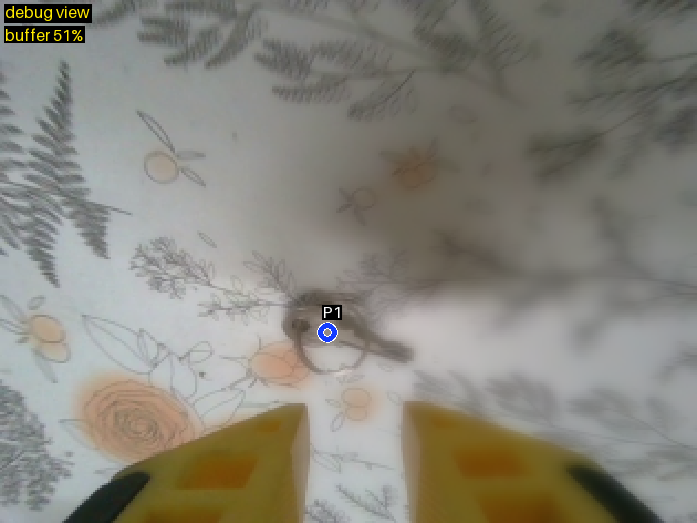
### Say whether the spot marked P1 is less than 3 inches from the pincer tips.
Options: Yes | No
Yes

